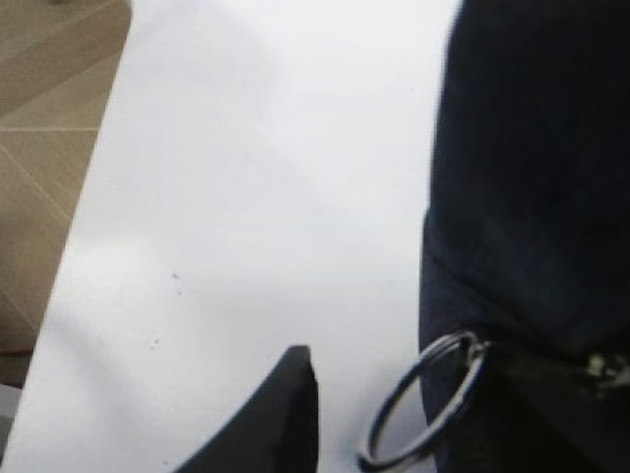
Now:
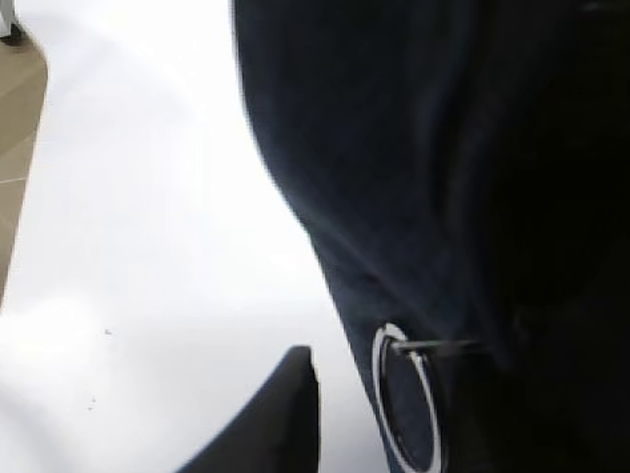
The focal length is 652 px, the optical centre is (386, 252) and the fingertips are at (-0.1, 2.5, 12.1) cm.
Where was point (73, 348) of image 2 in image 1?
[140, 287]
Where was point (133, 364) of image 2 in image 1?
[199, 311]
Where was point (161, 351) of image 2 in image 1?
[228, 301]
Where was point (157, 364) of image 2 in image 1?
[223, 314]
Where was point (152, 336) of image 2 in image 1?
[220, 286]
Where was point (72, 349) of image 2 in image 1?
[138, 289]
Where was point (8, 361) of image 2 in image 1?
[72, 293]
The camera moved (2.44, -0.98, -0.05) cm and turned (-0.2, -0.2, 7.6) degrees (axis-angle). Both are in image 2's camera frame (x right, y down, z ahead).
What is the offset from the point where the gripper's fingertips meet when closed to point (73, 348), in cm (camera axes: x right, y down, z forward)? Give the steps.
Same point in image 1: (140, 287)
Lens distortion: small
With the camera's turn undone = (140, 287) rotated by (0.2, 0.2, -7.6) degrees = (149, 317)
Disparity in x = 149 - 73 = 76 px
Pixels from centre = 149 - 386 = -237 px
Depth = (focal length * move right - pixels from centre * move ahead) / disparity = (652 * 2.44 - (-237) * (-0.05)) / 76 = (1590.88 - 11.85) / 76 = 1579.03 / 76 = 20.8 cm
Right of the camera = (x - centre x) * depth / focal length = (73 - 386) * 20.8 / 652 = -10.0 cm
Down from the camera = (y - centre y) * depth / focal length = (348 - 252) * 20.8 / 652 = 3.1 cm
Offset = (right, down, depth) - fingertips = (-10.0, 3.1, 20.8) - (-0.1, 2.5, 12.1) = (-9.9, 0.6, 8.7) cm
Between the fingers? no
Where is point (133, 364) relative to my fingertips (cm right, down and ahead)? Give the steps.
Same point in image 1: (199, 311)
Lens distortion: small
With the camera's turn undone = (199, 311) rotated by (0.2, 0.2, -7.6) degrees = (211, 333)
Disparity in x = 211 - 133 = 78 px
Pixels from centre = 211 - 386 = -175 px
Depth = (focal length * move right - pixels from centre * move ahead) / disparity = (652 * 2.44 - (-175) * (-0.05)) / 78 = (1590.88 - 8.75) / 78 = 1582.13 / 78 = 20.3 cm
Right of the camera = (x - centre x) * depth / focal length = (133 - 386) * 20.3 / 652 = -7.9 cm
Down from the camera = (y - centre y) * depth / focal length = (364 - 252) * 20.3 / 652 = 3.5 cm
Offset = (right, down, depth) - fingertips = (-7.9, 3.5, 20.3) - (-0.1, 2.5, 12.1) = (-7.8, 1.0, 8.2) cm
Between the fingers? no
